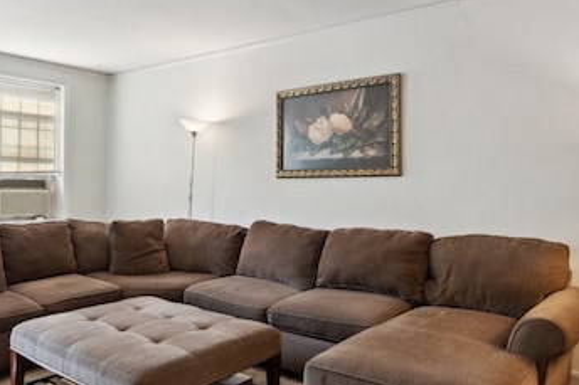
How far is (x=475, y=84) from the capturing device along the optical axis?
3.15 m

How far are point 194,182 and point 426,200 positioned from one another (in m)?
2.31

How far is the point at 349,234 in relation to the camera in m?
3.35

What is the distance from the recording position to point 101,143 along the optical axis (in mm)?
5439

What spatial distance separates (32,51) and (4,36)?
1.55ft

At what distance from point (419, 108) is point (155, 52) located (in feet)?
8.42

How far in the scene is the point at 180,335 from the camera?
2.27 meters

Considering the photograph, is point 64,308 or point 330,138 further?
point 330,138

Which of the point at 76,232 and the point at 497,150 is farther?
the point at 76,232

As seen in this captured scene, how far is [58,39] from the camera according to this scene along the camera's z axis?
13.3ft

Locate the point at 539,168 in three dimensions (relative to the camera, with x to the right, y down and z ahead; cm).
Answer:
(148, -14, 296)

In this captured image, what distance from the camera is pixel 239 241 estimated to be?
3898 mm

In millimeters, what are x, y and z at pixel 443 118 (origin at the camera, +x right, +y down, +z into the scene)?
(1025, -502, 3283)

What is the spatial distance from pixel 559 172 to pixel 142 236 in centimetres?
299

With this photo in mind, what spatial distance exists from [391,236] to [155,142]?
2.88m

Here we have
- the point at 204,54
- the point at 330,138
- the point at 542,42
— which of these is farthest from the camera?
the point at 204,54

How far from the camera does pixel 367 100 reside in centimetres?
357

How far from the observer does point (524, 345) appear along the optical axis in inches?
78.3

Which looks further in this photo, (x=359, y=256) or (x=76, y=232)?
(x=76, y=232)

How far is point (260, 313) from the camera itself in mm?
2993

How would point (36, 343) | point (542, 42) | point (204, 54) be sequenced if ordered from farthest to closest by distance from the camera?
1. point (204, 54)
2. point (542, 42)
3. point (36, 343)

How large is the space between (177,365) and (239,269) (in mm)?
1774

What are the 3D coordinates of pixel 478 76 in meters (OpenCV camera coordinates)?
(1.20, -0.75, 3.14)
